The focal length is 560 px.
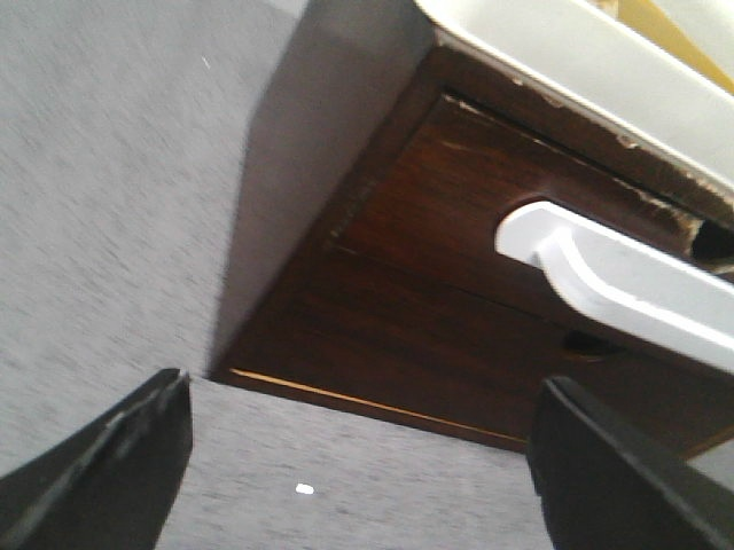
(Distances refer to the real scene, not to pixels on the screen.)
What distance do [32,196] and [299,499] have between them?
218 mm

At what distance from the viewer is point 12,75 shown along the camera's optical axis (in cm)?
36.9

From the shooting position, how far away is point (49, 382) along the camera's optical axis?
256 millimetres

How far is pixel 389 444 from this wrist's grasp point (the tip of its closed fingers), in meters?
0.227

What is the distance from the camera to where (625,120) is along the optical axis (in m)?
0.209

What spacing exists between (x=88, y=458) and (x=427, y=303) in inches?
7.65

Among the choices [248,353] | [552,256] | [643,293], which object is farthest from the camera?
[248,353]

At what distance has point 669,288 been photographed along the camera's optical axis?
25.1cm

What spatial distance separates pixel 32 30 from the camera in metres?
0.408

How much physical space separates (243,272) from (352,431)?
110mm

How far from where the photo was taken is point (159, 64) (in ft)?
1.503

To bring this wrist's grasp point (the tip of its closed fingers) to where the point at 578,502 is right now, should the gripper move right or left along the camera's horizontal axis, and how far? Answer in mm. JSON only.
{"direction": "right", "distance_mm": 36}

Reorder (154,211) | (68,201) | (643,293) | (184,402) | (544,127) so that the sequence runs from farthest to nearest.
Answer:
(154,211)
(68,201)
(643,293)
(544,127)
(184,402)

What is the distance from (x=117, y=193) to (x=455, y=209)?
0.746 feet

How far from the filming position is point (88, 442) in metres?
0.082

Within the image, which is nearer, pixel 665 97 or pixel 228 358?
pixel 665 97

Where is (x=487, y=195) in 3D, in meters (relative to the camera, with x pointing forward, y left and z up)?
(0.217, -0.046, 0.022)

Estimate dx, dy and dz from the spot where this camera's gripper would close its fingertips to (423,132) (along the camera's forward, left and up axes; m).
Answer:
(0.078, -0.020, 0.074)

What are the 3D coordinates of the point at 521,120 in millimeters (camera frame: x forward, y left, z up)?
(196, -53, 45)

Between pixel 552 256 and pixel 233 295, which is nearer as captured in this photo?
pixel 552 256

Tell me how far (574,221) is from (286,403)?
180 millimetres

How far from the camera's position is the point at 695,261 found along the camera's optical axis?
256mm

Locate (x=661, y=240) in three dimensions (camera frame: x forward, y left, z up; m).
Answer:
(0.243, -0.125, 0.005)

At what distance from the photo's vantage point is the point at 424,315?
0.878 feet

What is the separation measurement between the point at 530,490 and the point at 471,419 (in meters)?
0.068

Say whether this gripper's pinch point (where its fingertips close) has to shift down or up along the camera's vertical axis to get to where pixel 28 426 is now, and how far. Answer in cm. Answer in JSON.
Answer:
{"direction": "down", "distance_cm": 4.0}

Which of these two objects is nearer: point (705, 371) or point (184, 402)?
point (184, 402)
